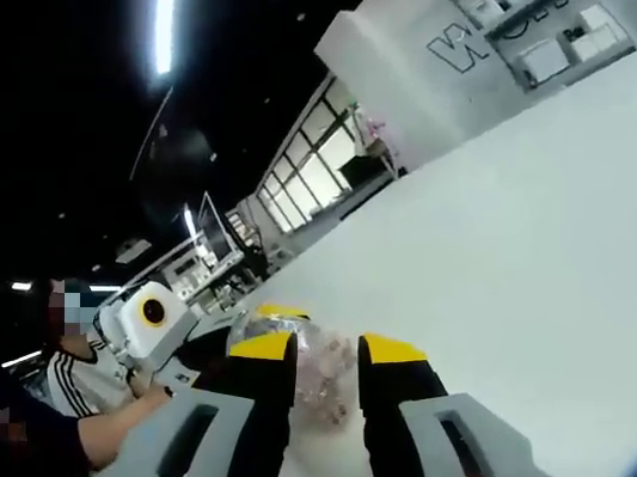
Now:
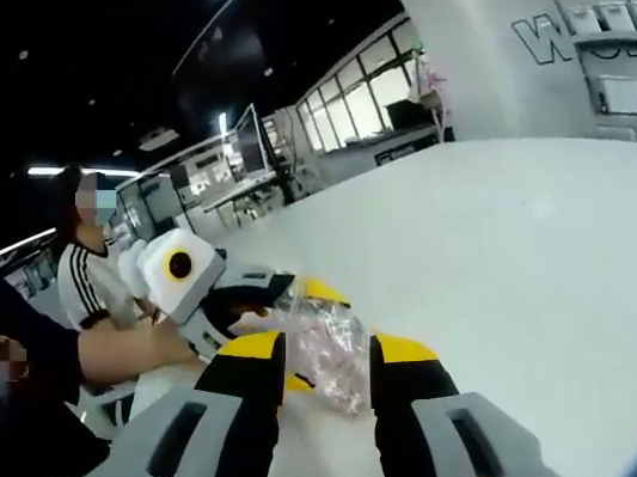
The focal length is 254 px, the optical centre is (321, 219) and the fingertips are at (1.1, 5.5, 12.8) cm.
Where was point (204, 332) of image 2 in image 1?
[179, 374]
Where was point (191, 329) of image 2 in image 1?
[167, 373]
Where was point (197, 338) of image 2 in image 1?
[172, 380]
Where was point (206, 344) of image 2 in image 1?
[180, 384]
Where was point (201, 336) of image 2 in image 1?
[176, 378]
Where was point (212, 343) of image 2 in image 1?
[185, 381]
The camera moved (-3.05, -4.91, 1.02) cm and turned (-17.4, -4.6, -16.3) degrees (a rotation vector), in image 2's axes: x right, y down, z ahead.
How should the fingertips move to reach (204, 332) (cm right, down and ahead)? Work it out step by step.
In image 1: (179, 374)
Lens distortion: too large to triangulate
Estimated depth ~ 17.1 cm
Right of the camera ~ -9.2 cm
Down from the camera ~ 9.0 cm
Offset = (right, down, depth) - fingertips = (-9.2, 9.0, 17.1) - (1.1, 5.5, 12.8) = (-10.3, 3.5, 4.3) cm
Between the fingers? no
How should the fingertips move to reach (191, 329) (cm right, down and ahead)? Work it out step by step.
In image 1: (167, 373)
Lens distortion: too large to triangulate
Estimated depth ~ 17.1 cm
Right of the camera ~ -10.4 cm
Down from the camera ~ 8.8 cm
Offset = (right, down, depth) - fingertips = (-10.4, 8.8, 17.1) - (1.1, 5.5, 12.8) = (-11.5, 3.3, 4.3) cm
Between the fingers? no
